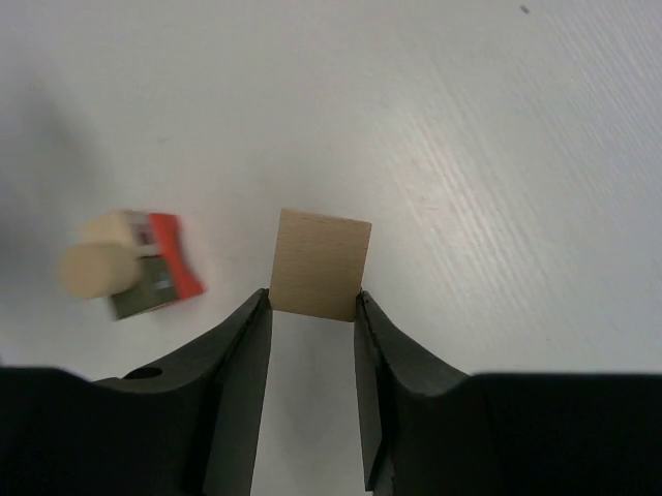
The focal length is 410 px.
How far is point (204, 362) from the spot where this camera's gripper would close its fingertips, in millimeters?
71

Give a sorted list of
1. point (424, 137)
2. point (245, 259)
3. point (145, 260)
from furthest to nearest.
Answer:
point (245, 259) → point (424, 137) → point (145, 260)

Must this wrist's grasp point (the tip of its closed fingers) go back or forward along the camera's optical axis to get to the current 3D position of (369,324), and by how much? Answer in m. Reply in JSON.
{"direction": "back", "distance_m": 0.042}

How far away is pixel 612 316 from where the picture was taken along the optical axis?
0.246 m

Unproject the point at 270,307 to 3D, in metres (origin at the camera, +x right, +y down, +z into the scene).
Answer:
(-0.020, 0.018, 0.135)

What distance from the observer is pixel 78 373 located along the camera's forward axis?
305 millimetres

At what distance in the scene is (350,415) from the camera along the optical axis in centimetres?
27.3

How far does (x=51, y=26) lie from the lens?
0.965 feet

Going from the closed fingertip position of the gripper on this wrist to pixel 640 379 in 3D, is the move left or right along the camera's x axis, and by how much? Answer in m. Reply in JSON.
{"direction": "right", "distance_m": 0.032}

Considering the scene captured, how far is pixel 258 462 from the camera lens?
28.4 cm

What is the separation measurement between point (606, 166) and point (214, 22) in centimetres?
27.1

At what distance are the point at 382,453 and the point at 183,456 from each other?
37 mm

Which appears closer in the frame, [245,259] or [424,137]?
[424,137]

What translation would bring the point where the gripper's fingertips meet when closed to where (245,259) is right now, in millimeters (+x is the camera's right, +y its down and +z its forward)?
(-53, -13, 130)

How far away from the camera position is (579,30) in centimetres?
24.2

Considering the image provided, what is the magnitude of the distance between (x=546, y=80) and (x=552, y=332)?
156 mm

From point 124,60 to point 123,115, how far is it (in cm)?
3.9

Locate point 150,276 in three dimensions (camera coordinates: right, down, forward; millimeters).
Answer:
(-106, 13, 235)

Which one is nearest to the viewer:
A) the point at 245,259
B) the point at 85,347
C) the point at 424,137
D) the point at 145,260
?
the point at 145,260

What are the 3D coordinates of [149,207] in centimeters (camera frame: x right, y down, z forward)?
(-13.0, -3.4, 28.8)

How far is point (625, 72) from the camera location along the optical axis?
239 millimetres

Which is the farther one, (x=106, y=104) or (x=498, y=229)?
(x=106, y=104)

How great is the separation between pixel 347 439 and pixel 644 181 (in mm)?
248

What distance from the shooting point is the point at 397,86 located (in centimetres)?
25.9

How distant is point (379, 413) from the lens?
8.0cm

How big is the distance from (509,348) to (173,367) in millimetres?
233

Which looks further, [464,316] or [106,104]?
[106,104]
